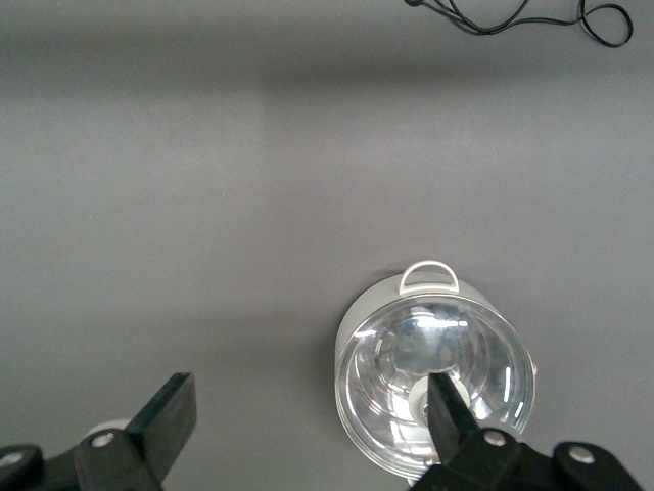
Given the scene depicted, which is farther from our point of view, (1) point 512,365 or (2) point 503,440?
(1) point 512,365

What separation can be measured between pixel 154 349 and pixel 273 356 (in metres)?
0.192

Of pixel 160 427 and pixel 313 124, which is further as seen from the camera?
pixel 313 124

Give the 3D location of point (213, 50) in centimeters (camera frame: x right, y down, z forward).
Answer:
(-16.9, -28.3, 56.7)

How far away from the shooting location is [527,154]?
56.5 cm

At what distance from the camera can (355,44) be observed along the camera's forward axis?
55.7cm

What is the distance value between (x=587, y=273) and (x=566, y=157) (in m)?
0.175

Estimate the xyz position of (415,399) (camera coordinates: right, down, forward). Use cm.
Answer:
(9.6, 17.1, 44.3)

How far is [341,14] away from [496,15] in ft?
0.702

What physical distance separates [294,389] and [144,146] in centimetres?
43.8

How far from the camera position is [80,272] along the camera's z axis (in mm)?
619

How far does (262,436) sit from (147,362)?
22.0 cm

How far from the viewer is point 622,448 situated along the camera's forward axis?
0.615 meters

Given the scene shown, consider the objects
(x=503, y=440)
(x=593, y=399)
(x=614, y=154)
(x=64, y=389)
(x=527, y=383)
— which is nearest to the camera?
(x=503, y=440)

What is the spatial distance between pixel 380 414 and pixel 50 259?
55.6cm

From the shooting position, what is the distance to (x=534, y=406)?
0.613m

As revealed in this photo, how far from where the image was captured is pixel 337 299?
1.985 ft

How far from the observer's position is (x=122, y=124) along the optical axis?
586mm

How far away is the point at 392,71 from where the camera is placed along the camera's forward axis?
1.833 feet

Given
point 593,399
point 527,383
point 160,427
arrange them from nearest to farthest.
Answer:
1. point 160,427
2. point 527,383
3. point 593,399

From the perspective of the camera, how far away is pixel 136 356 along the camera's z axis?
633 mm

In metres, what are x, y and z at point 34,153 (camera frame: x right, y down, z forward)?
(-0.452, -0.142, 0.598)
